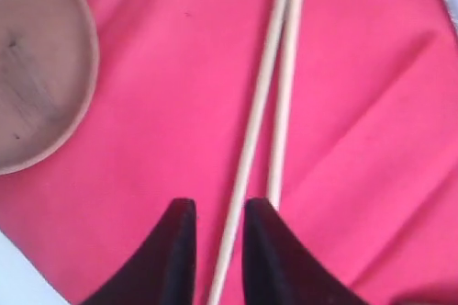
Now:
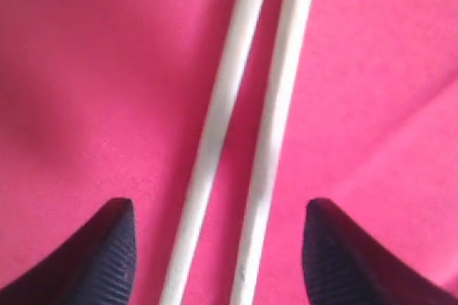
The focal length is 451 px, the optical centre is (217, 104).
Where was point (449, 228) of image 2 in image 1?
[382, 197]
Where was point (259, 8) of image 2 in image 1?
[272, 78]
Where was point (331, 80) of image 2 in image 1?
[308, 112]
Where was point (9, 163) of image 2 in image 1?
[154, 152]
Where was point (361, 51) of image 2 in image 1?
[321, 98]
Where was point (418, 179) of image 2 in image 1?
[359, 166]
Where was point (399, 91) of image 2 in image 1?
[342, 118]
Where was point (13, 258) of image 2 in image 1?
[148, 207]
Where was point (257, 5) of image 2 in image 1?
[271, 76]
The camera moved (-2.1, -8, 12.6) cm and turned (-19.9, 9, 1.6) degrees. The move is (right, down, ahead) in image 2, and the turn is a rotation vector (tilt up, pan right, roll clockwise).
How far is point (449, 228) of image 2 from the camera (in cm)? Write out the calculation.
Same point in image 1: (382, 197)
Lens distortion: small
Without the rotation = (382, 197) rotated by (19.9, -9, -1.6) degrees = (304, 34)
Shift in y = 34 - 228 = -194 px
Pixels from centre = 34 - 104 = -70 px
Depth = (focal length * move down - pixels from centre * move ahead) / shift = (451 * (-8) - (-70) * 12.6) / (-194) = (-3608 - (-882)) / (-194) = -2726 / (-194) = 14.1 cm
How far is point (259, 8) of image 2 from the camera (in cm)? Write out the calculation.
Same point in image 1: (272, 78)
Lens distortion: small
Without the rotation = (272, 78) rotated by (19.9, -9, -1.6) degrees = (199, -89)
Shift in y = -89 - 8 = -97 px
Pixels from centre = -89 - 104 = -193 px
Depth = (focal length * move down - pixels from centre * move ahead) / shift = (451 * (-8) - (-193) * 12.6) / (-97) = (-3608 - (-2431.8)) / (-97) = -1176.2 / (-97) = 12.1 cm
